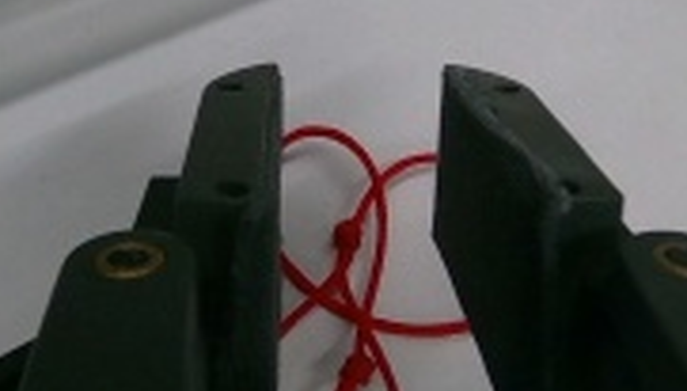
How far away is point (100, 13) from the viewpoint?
4.91 inches

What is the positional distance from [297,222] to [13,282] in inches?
1.63

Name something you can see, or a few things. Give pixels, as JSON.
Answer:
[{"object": "small red string", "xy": [347, 279]}]

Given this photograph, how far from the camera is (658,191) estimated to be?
0.15m

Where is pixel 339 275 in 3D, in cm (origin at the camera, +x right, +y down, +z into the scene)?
(-0.1, 1.2, 12.4)

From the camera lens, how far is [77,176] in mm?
118

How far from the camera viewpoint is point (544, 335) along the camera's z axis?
0.255 feet

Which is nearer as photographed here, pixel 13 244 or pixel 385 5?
pixel 13 244

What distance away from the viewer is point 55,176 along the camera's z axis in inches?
4.59

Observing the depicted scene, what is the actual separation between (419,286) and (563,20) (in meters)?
0.06

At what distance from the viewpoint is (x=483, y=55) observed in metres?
0.14

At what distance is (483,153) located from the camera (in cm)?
8.8

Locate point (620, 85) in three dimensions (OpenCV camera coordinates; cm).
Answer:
(5.0, -2.0, 15.0)

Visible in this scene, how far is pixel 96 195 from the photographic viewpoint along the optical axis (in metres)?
0.12

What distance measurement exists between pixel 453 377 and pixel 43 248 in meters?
0.06

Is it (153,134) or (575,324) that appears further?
(153,134)

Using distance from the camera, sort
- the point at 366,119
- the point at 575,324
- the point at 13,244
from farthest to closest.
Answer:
the point at 366,119 > the point at 13,244 > the point at 575,324
